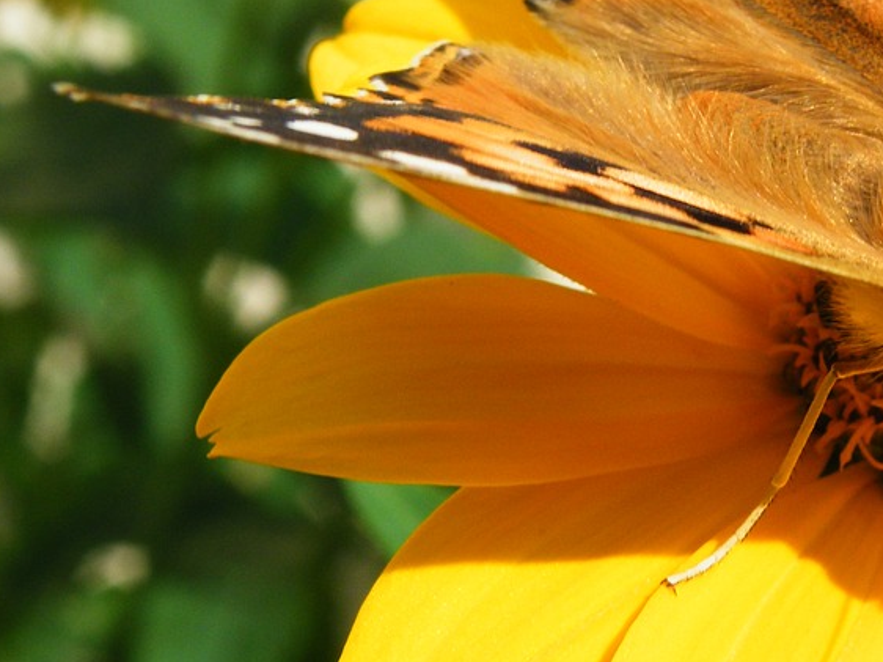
1. The yellow petal near (486,386) less wide than 1.9 centimetres? Answer yes or no.
yes
